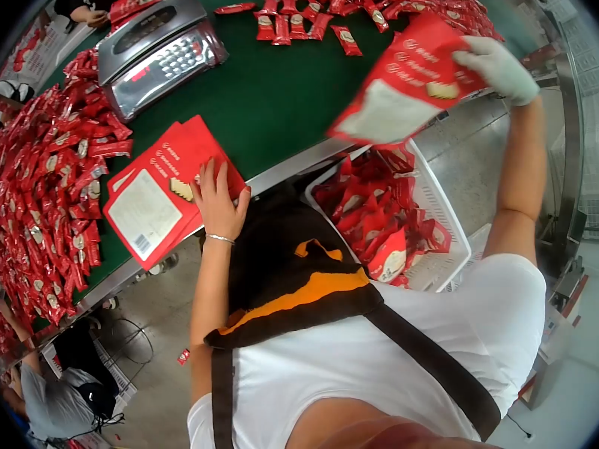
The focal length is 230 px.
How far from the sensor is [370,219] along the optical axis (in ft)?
2.461

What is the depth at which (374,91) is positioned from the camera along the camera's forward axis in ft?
0.939

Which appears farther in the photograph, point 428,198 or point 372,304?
point 428,198

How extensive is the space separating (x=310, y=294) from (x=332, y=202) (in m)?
0.545

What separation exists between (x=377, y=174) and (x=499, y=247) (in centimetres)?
76.7

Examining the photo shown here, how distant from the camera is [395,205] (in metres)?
1.020

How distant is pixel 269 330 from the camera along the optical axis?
0.239m

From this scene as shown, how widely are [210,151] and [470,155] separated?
1.625 meters

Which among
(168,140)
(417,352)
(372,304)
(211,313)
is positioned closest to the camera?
(417,352)

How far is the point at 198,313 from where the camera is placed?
1.199ft

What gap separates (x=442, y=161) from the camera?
1.224 m

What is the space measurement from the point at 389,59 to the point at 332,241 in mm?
411

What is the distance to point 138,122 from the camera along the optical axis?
18.17 inches

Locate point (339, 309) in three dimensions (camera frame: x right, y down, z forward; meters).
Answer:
(0.042, 0.090, 0.229)

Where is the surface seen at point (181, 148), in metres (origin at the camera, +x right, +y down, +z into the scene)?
(-0.265, -0.169, 0.448)

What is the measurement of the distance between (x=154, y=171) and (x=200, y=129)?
0.477ft

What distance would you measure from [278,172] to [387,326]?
393mm

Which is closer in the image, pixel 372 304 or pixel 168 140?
pixel 372 304

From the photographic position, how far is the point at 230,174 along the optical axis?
1.506ft

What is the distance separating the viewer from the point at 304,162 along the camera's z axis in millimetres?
508

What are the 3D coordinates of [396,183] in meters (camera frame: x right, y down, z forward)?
(0.422, -0.178, 0.935)

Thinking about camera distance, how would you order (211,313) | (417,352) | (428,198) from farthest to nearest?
(428,198)
(211,313)
(417,352)

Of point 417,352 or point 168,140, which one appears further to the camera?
point 168,140
